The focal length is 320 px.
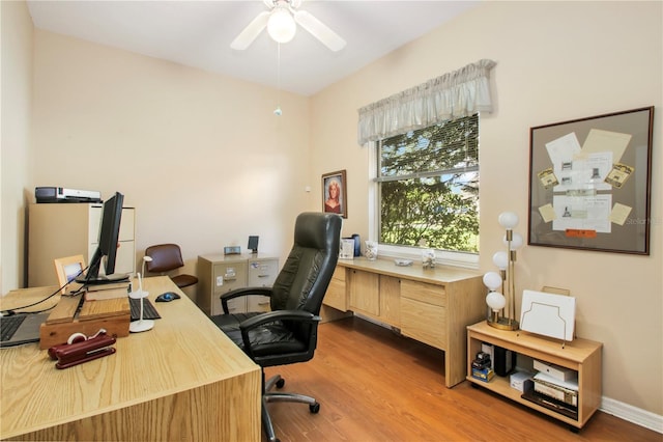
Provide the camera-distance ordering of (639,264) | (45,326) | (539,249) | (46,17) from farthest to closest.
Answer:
(46,17)
(539,249)
(639,264)
(45,326)

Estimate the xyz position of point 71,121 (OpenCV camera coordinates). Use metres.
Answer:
(-2.48, -0.95, 3.08)

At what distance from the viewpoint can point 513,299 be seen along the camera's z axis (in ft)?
7.87

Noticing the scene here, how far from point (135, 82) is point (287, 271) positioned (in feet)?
9.19

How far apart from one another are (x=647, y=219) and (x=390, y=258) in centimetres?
206

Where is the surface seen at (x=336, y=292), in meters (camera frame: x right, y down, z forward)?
(0.05, 0.76, 3.44)

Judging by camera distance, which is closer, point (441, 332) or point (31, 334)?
point (31, 334)

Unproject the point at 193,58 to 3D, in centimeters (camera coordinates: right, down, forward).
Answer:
(-152, -178, 354)

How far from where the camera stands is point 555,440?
1755 millimetres

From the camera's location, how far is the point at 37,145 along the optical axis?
293cm

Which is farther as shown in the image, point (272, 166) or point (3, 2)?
point (272, 166)

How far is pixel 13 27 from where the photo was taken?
2.18 m

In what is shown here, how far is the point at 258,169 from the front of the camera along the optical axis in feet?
13.9

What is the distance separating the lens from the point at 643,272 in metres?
1.87

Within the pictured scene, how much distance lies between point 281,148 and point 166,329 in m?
3.43

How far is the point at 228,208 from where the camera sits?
3.99 metres

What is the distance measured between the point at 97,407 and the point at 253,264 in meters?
2.85

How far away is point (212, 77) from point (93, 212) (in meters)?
2.17

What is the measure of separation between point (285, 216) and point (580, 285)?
10.8 ft

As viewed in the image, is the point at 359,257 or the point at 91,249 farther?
the point at 359,257

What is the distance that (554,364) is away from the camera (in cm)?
198

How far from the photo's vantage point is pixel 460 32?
2.76 meters

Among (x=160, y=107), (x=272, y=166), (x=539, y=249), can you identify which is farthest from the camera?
(x=272, y=166)
